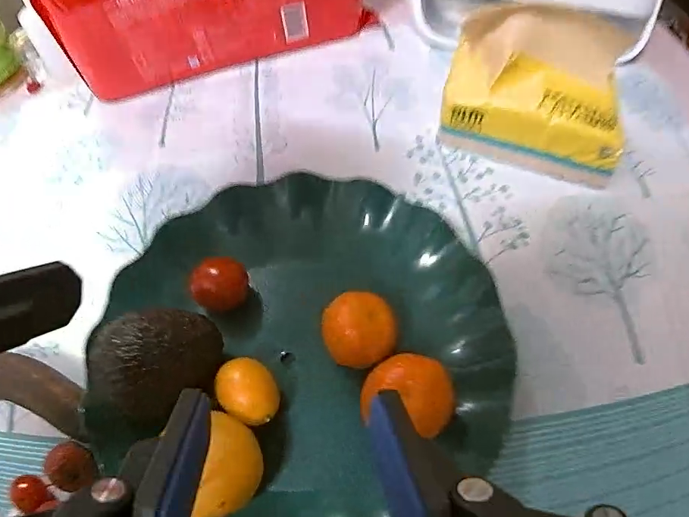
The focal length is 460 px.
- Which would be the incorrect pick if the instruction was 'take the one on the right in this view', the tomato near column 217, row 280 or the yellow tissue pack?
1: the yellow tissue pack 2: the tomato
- 2
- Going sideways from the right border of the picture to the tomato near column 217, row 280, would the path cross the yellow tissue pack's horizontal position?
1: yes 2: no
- 1
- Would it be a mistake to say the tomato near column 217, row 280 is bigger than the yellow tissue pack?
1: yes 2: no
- 1
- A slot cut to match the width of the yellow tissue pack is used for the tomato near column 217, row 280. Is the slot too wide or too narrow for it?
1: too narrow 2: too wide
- 2
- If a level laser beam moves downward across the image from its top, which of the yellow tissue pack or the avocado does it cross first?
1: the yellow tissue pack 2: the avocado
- 1
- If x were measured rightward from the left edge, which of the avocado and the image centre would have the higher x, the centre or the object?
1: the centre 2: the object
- 1
